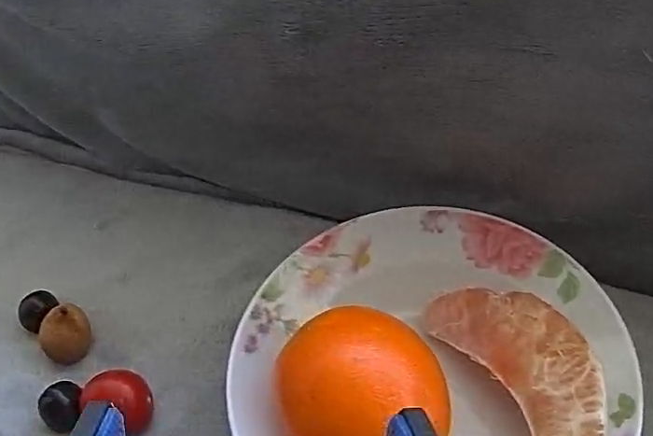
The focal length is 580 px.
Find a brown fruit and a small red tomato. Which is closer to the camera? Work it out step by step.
Brown fruit: pixel (67, 328), depth: about 27.2 cm
Small red tomato: pixel (118, 379), depth: about 24.7 cm
Compare the depths: 24.7 < 27.2
Closer: small red tomato
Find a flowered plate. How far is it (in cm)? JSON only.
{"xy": [394, 260], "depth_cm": 27.3}
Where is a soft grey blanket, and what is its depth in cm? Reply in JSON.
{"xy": [331, 33], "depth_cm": 21.9}
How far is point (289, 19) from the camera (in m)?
0.219
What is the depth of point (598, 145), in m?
0.213
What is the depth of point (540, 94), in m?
0.209
